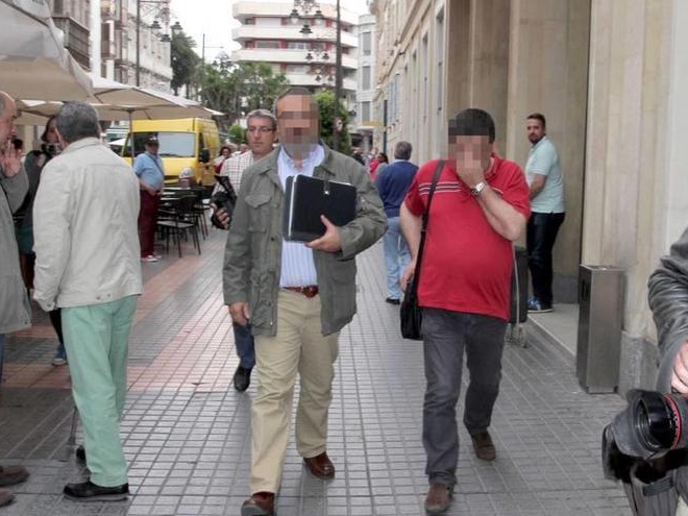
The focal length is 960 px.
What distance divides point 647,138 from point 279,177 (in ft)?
10.4

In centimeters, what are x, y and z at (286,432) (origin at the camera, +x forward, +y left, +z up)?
(477, 29, -87)

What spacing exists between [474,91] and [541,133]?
223 inches

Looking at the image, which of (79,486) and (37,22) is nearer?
(79,486)

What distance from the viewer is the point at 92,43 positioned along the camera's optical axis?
52.4m

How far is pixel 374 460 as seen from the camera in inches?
225

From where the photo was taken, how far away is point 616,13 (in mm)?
7599

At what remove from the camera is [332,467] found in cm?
541

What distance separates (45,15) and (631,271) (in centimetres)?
463

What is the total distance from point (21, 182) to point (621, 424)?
443 cm

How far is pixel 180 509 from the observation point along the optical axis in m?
4.93

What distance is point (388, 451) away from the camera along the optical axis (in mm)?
5884

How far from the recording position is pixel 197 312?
11.0 m

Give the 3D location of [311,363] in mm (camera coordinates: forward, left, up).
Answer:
(4998, 171, -548)

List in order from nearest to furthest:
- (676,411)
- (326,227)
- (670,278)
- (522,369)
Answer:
(676,411)
(670,278)
(326,227)
(522,369)

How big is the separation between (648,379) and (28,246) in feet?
18.1

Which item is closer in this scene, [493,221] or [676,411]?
[676,411]

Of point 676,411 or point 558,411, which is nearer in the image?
point 676,411

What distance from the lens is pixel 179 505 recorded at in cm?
499

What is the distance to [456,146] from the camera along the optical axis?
485 centimetres

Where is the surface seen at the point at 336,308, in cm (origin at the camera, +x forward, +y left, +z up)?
(486, 4, -25)

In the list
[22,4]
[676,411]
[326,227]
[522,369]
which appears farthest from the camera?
[522,369]

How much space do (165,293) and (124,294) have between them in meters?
7.56
